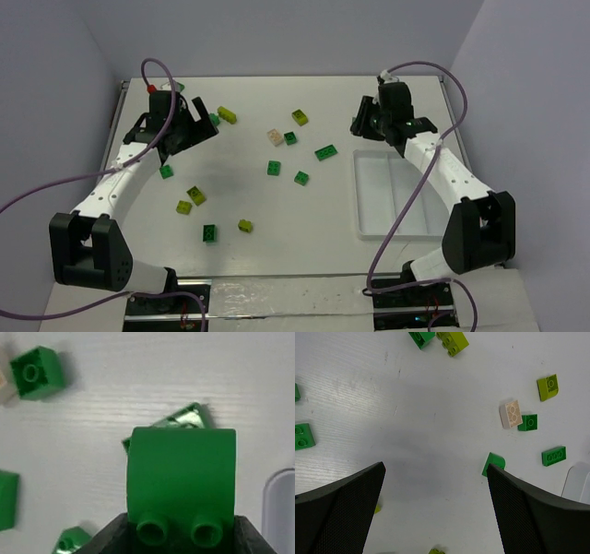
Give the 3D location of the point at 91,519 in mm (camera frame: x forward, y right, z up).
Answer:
(348, -44, -60)

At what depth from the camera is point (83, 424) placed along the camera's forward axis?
1.148ft

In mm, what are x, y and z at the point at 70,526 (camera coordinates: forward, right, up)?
(357, -61, -68)

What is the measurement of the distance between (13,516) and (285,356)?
0.836 ft

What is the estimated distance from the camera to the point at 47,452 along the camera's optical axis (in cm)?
36.5

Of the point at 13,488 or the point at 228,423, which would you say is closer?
the point at 228,423

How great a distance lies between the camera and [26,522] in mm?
375

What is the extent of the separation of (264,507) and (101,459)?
14.3 centimetres

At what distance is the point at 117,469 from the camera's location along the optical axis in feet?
1.109

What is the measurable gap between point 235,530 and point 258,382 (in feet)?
0.615

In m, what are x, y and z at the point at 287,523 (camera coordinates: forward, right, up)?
(0.281, 0.094, -0.054)

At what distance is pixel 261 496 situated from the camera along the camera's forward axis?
0.291 meters

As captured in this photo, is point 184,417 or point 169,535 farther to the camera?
point 184,417

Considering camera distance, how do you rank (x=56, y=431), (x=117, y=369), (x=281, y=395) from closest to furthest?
1. (x=281, y=395)
2. (x=117, y=369)
3. (x=56, y=431)

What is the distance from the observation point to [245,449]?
0.295 meters

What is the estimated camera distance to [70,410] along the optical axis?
355 millimetres

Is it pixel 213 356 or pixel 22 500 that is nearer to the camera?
pixel 213 356

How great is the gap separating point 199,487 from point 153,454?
0.69 inches

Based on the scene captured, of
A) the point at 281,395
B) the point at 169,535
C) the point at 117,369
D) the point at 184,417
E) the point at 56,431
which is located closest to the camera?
the point at 169,535

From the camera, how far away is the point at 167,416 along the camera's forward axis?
12.59 inches

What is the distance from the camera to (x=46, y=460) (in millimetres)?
366

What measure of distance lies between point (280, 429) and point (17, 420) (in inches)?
8.51

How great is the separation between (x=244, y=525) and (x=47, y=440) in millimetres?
263
